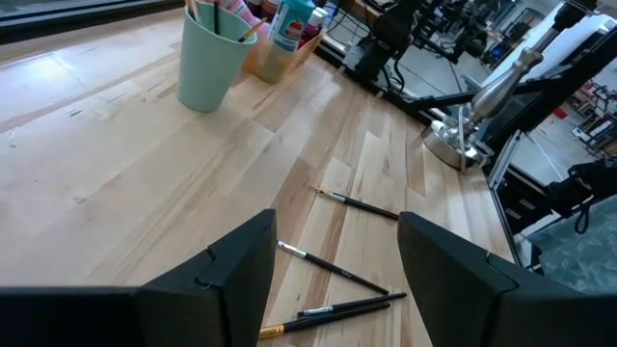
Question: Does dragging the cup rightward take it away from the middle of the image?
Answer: no

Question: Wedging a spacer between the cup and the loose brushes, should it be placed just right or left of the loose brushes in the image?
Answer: left

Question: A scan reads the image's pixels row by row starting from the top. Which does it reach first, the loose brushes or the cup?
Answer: the cup

